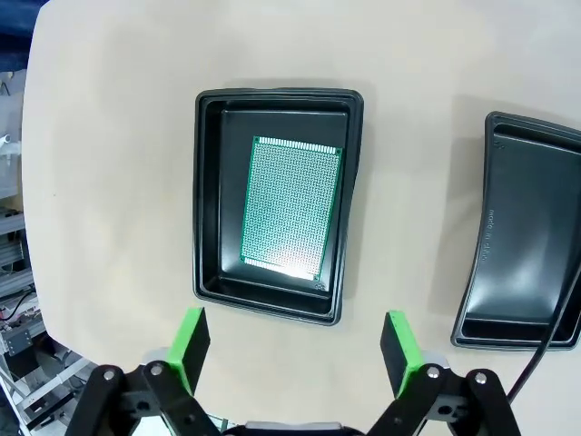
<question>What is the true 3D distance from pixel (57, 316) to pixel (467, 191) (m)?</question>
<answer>0.606 metres</answer>
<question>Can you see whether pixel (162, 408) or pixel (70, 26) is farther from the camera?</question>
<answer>pixel (70, 26)</answer>
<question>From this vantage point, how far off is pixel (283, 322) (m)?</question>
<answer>0.311 metres</answer>
